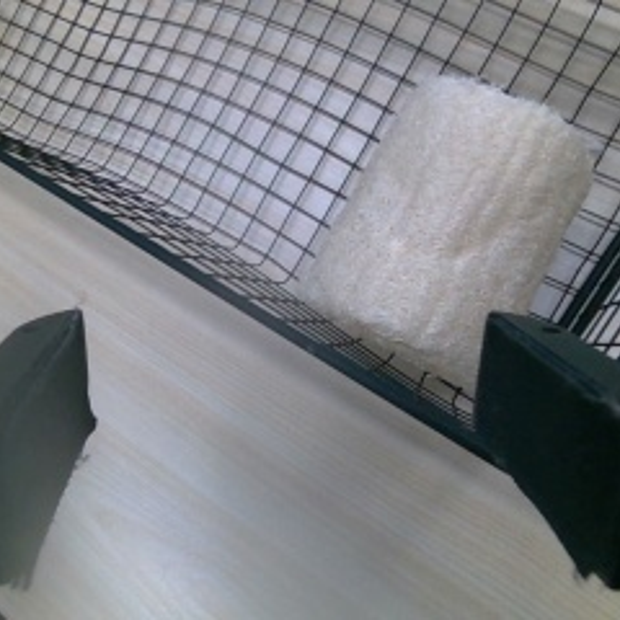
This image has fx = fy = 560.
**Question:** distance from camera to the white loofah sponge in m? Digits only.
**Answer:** 0.151

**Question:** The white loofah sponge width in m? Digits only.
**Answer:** 0.057

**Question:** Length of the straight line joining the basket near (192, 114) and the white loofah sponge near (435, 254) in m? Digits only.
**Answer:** 0.144

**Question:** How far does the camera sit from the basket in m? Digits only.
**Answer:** 0.252

